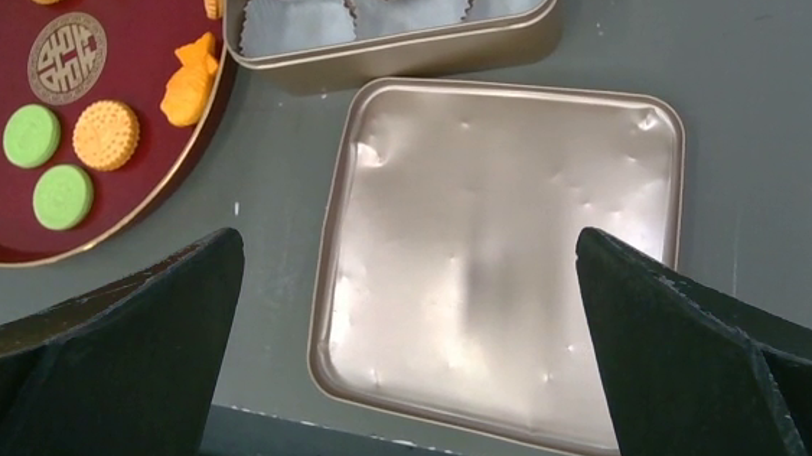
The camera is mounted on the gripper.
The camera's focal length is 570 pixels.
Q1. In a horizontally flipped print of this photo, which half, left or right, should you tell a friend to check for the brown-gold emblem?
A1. right

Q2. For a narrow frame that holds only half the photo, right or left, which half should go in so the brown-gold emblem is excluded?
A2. right

